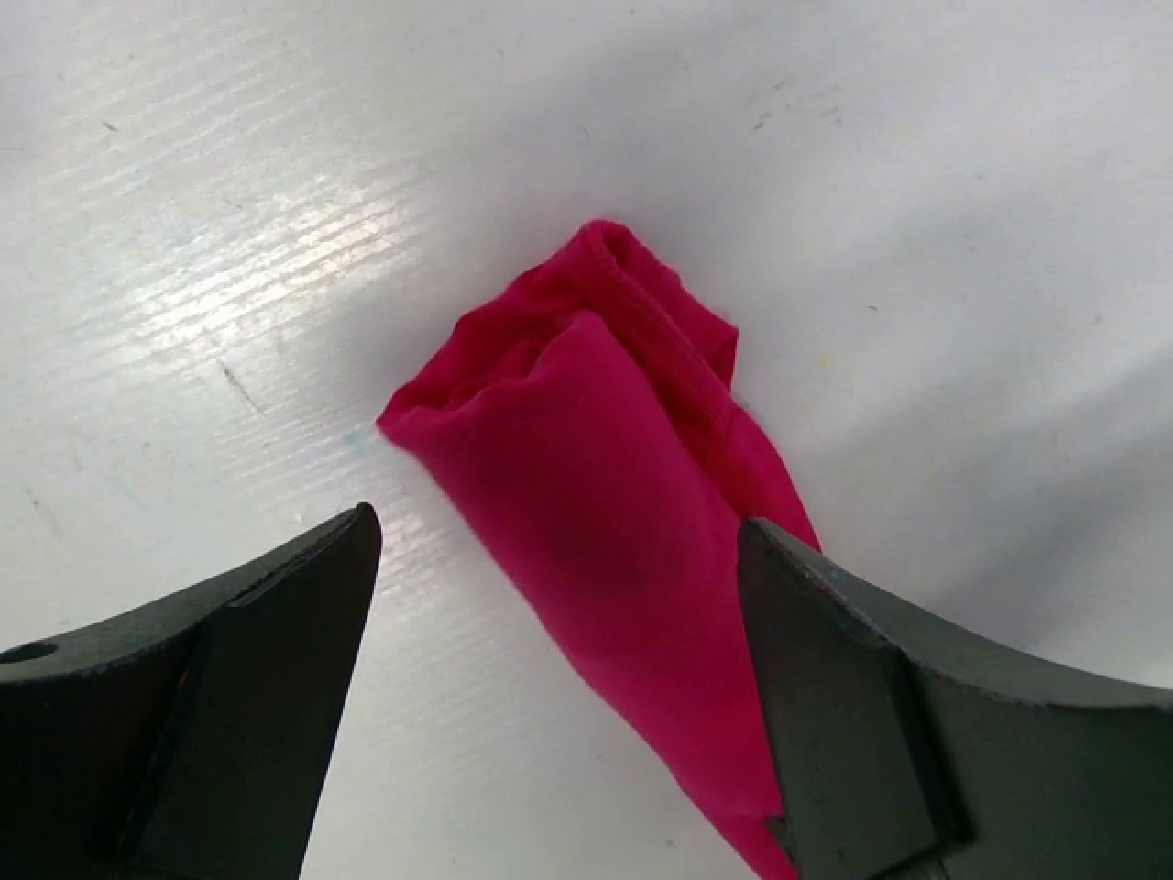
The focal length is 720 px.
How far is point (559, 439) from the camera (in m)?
0.169
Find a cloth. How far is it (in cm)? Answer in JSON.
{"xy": [576, 420], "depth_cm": 16.8}
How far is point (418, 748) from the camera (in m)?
0.238
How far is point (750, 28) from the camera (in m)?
0.191
